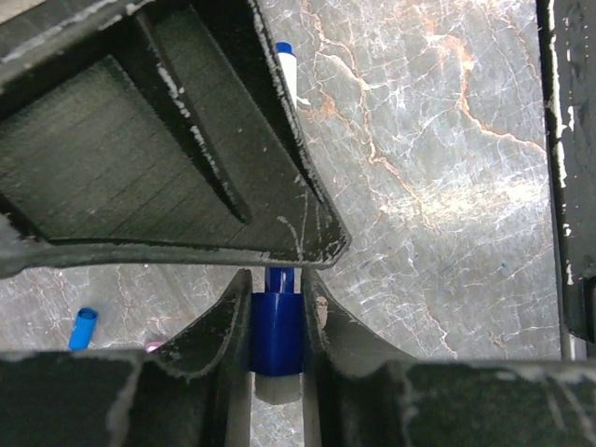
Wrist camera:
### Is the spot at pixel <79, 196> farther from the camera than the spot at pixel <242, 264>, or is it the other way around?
spot at pixel <242, 264>

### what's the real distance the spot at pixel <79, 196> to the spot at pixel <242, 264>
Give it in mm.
39

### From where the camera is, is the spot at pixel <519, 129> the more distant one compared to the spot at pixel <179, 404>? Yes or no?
yes

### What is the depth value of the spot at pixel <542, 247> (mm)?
281

